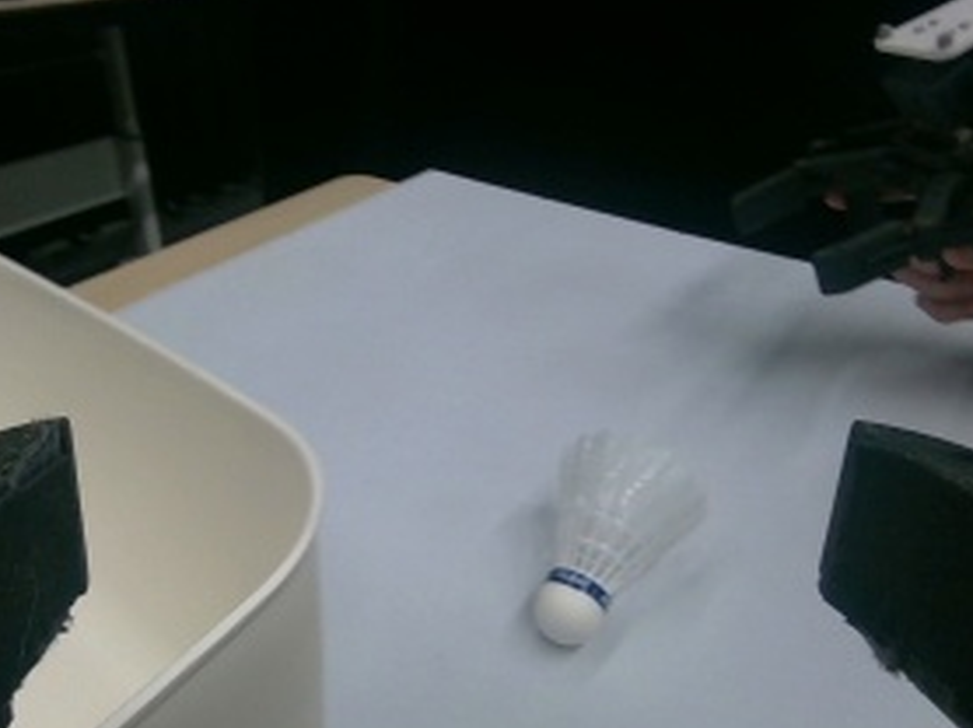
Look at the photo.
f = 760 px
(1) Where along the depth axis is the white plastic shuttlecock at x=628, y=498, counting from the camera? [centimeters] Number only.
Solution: 29.8
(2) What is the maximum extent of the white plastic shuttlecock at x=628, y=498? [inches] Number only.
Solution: 2.8
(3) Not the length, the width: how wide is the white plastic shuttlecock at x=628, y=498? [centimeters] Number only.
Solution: 4.4
